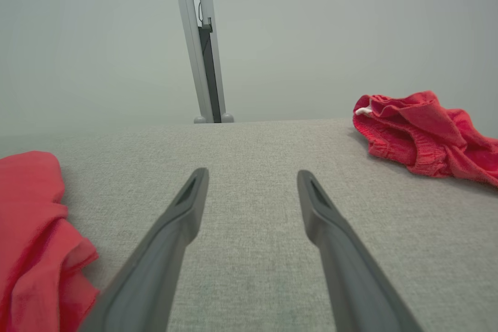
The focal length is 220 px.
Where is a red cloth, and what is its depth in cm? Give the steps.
Position in the image: (436, 133)
Opposite edges: (442, 177), (469, 115)
Size in pixels = √((469 − 442)² + (177 − 115)²) = 68 px
True size ≈ 6.2 cm
Depth = focal length × true size ÷ size in pixels = 220 × 6.2 ÷ 68 = 20.1 cm
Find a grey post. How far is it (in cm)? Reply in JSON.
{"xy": [205, 59], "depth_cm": 61.9}
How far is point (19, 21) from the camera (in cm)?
53.1
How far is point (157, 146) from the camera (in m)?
0.302
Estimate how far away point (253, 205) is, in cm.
19.8
